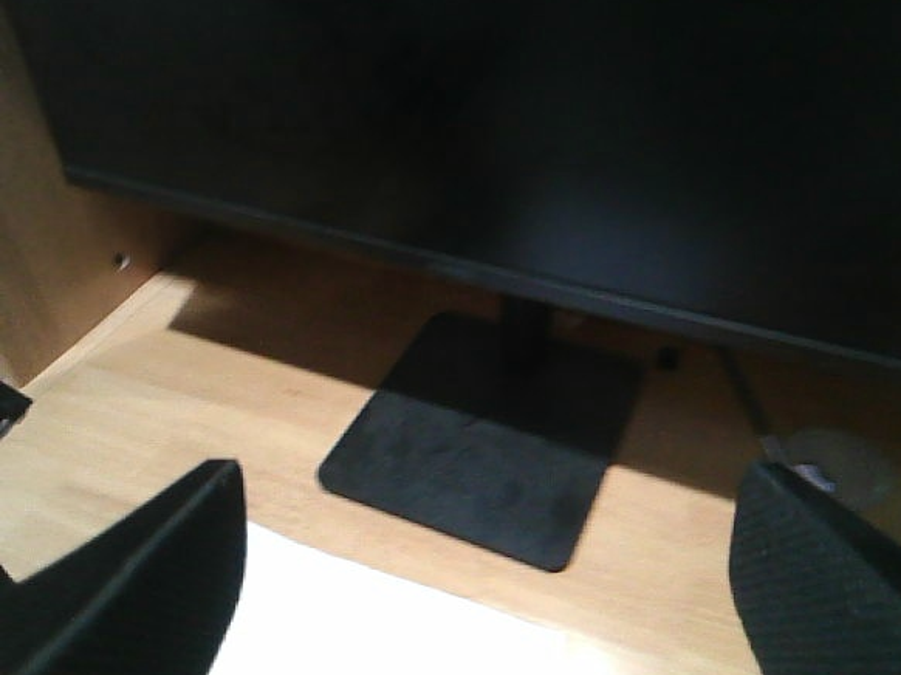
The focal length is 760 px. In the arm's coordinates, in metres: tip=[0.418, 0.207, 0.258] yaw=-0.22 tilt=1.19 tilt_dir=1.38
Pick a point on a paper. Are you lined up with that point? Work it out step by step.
Paper: pixel (335, 637)
Where the gripper would land, going straight down: below the picture
Gap right in the picture ≈ -0.094 m
Gap up in the picture ≈ 0.121 m
Picture right, in the arm's axes = (cos(yaw), sin(yaw)) = (cos(-0.22), sin(-0.22)) = (0.976, -0.218)
Picture up, in the arm's axes = (-sin(yaw), cos(yaw)) = (0.218, 0.976)
Move = gap right × picture right + gap up × picture up = -0.094 × (0.976, -0.218) + 0.121 × (0.218, 0.976) = (-0.065, 0.139) m
New position = tip + move = (0.418, 0.207) + (-0.065, 0.139) = (0.353, 0.346) m
Length of the move = √((-0.065)² + 0.139²) = 0.153 m
Lined up (within 0.02 m)? 0.153 ≥ 0.02, so no
